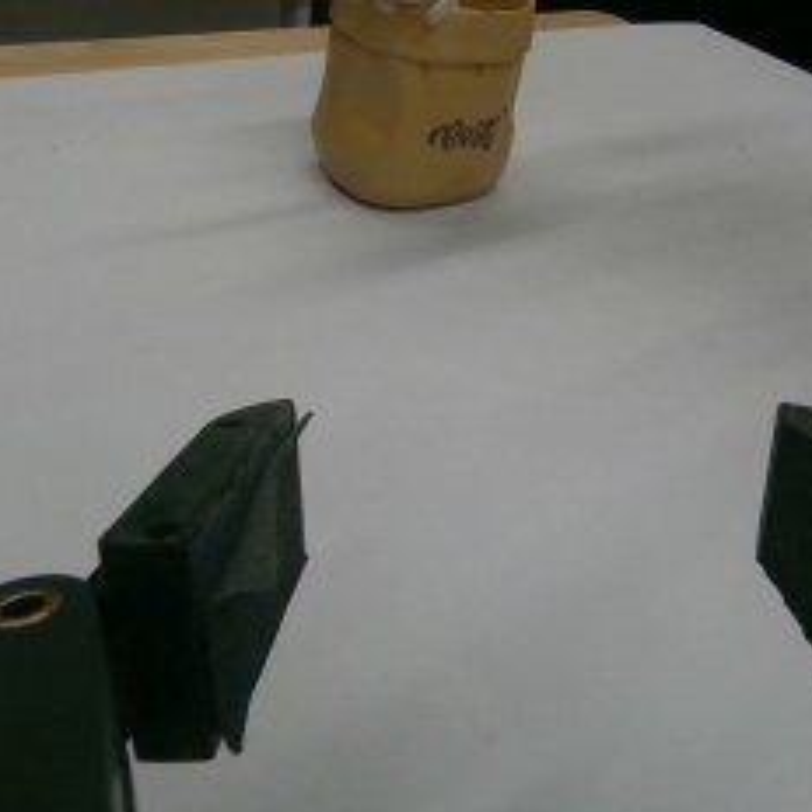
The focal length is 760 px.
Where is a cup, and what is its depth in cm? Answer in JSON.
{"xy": [418, 110], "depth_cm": 28.6}
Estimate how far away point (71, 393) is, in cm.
21.1
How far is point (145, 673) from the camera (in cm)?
7.1
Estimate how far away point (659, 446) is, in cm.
23.6
